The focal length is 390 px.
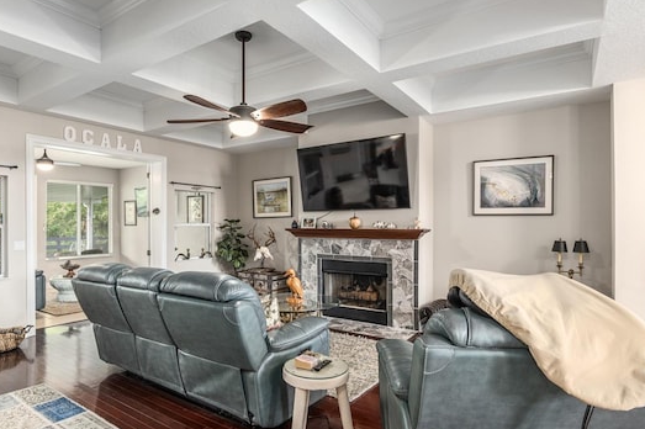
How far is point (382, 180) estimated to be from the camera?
5.47m

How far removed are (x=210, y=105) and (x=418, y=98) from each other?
2.50 metres

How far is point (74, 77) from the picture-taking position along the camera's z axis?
3756 millimetres

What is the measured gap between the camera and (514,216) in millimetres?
5063

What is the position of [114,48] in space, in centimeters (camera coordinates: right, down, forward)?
(-179, -142, 331)

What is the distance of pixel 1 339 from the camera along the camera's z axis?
4.01 meters

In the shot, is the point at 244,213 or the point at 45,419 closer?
the point at 45,419

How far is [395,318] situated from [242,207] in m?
3.83

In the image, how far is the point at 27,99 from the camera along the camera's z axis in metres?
4.37

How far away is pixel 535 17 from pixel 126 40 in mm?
3247

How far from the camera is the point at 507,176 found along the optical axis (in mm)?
5102

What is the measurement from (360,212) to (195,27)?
3.53 m

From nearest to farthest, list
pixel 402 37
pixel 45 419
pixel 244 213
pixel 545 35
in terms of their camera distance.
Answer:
pixel 45 419 → pixel 545 35 → pixel 402 37 → pixel 244 213

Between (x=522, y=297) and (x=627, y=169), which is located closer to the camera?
(x=522, y=297)

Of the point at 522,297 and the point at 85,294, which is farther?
the point at 85,294

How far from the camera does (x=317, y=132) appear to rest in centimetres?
605

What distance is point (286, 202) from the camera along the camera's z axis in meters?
7.12

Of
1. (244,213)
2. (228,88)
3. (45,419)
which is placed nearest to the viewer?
(45,419)

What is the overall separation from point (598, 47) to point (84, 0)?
4.23 meters

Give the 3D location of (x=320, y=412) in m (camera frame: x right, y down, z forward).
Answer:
(-0.02, 1.47, 2.87)

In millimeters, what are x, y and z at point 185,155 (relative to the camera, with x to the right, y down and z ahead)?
(-2394, -1018, 6749)

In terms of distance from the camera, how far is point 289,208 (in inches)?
279

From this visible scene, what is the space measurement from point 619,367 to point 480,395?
0.47 metres
